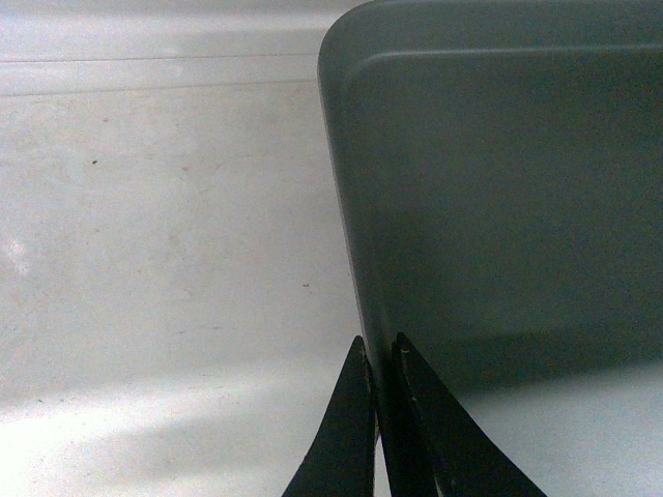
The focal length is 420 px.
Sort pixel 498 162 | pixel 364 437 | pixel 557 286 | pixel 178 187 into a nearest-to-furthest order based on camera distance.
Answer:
pixel 364 437 → pixel 557 286 → pixel 498 162 → pixel 178 187

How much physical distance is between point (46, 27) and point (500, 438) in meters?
0.307

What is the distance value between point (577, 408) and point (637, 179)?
81 mm

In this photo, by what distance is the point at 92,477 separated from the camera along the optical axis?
15.3 centimetres

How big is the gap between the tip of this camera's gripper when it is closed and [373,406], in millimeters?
23

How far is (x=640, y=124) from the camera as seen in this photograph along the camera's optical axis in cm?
15.0

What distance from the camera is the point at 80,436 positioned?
0.518 feet

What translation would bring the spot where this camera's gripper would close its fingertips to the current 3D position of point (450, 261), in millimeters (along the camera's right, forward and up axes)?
(22, 15, 21)

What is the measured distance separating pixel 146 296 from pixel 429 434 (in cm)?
15.9

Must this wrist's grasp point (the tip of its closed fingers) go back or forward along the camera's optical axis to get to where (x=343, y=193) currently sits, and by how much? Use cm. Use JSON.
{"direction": "forward", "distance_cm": 2.2}

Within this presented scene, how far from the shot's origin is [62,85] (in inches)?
10.58

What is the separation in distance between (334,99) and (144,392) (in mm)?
134

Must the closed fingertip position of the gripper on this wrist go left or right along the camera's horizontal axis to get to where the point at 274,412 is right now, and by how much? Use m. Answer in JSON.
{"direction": "left", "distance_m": 0.036}

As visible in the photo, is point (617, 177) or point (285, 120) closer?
point (617, 177)

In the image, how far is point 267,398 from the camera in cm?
17.8

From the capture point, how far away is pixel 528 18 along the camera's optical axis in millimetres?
148

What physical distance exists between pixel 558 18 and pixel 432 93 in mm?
56

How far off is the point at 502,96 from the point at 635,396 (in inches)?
4.06

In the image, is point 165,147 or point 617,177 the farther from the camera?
point 165,147

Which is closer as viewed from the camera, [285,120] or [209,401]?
[209,401]

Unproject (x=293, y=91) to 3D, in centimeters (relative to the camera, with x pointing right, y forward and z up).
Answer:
(-3.2, 29.4, 11.6)

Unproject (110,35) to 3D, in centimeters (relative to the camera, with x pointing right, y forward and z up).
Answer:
(-13.8, 25.1, 13.4)

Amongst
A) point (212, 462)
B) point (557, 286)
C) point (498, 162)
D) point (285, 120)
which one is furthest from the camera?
point (285, 120)

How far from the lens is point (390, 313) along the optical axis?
10.6 centimetres

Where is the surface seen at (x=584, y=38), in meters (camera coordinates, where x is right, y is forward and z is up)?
(0.094, 0.159, 0.084)

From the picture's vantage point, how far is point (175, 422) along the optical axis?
0.164 m

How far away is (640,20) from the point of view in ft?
0.527
